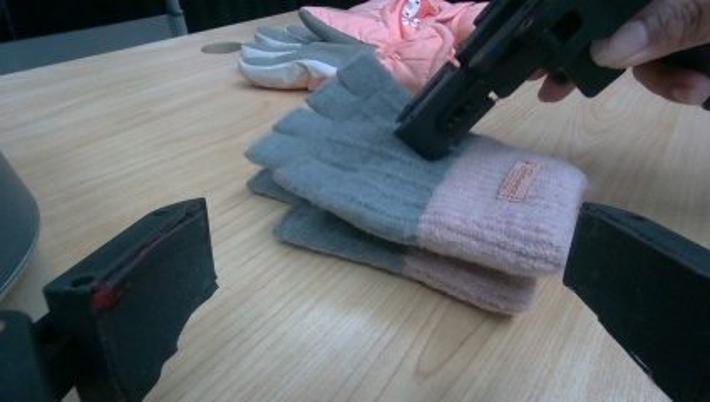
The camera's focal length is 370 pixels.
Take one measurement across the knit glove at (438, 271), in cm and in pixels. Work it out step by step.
Real size ≈ 11.6 cm
Opposite edges: (288, 211), (526, 307)
Size in pixels = √((526 − 288)² + (307 − 211)²) = 257 px
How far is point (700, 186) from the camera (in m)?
0.22
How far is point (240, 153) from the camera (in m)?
0.24
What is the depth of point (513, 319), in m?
0.15
